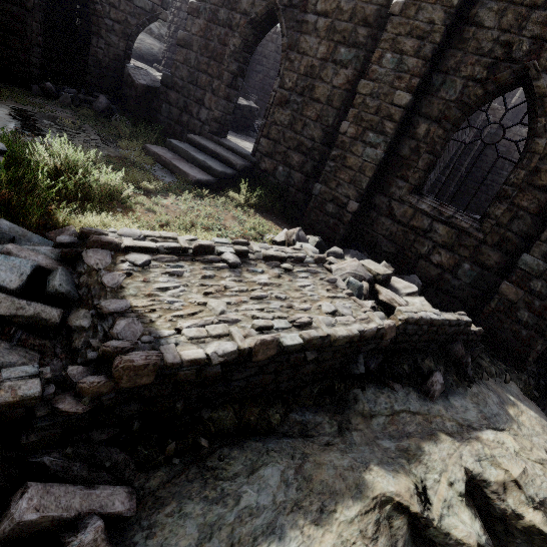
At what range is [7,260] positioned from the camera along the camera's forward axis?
3.01 m

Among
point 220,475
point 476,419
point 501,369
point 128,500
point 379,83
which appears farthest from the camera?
point 379,83

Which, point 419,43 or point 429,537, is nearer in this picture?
point 429,537

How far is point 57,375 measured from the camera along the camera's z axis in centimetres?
245

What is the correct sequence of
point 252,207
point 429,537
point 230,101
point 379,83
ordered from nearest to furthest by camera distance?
point 429,537 → point 379,83 → point 252,207 → point 230,101

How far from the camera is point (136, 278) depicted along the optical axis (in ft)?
11.1

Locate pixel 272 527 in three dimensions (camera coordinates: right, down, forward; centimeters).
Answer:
(0, 197, 255)

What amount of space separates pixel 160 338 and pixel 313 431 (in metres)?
2.08

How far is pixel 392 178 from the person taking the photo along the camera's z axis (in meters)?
7.78

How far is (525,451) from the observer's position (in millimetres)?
4490

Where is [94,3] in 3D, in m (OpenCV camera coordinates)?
(-6.21, -9.43, 11.26)

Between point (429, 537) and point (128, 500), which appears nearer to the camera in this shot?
point (128, 500)

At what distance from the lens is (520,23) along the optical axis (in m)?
5.89

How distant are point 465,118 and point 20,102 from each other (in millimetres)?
11877

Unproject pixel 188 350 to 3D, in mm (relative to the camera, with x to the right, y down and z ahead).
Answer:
(-686, 622, 2687)

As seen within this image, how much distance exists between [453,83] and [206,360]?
25.4 feet

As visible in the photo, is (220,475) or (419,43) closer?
(220,475)

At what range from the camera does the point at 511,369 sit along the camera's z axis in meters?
6.56

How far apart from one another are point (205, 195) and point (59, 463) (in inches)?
279

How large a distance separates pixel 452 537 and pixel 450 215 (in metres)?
6.16

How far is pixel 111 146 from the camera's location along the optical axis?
9153mm

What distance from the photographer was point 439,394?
475 cm

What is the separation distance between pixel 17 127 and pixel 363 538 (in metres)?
9.92
